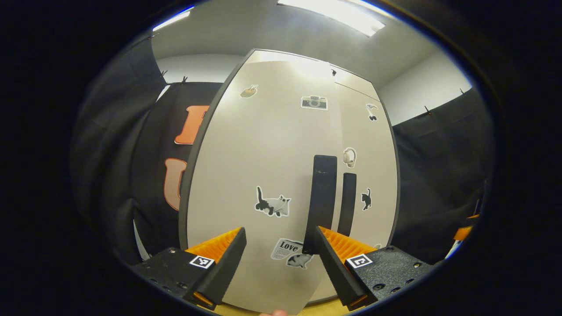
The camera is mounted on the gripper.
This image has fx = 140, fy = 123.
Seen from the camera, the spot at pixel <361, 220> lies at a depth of 242 mm.
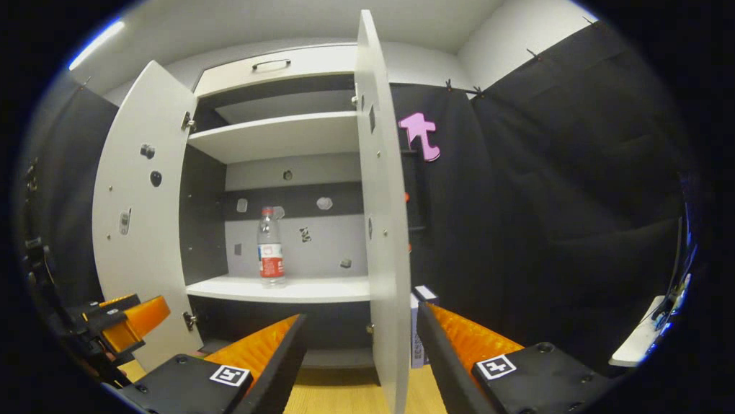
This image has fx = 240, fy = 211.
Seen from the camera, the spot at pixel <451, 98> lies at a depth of 1108 mm.
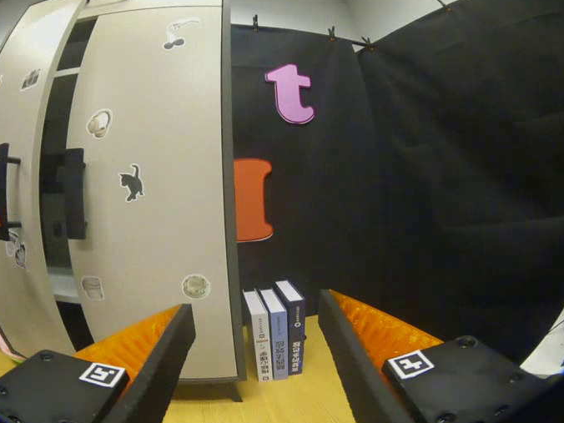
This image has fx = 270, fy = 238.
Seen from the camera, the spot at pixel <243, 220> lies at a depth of 938 mm.
